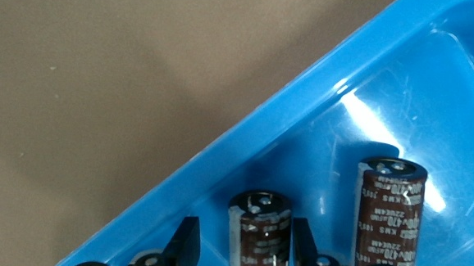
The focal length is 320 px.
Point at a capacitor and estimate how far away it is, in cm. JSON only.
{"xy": [259, 214], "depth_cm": 13.9}
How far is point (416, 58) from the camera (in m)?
0.147
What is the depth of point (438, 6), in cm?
11.5
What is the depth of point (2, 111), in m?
0.157
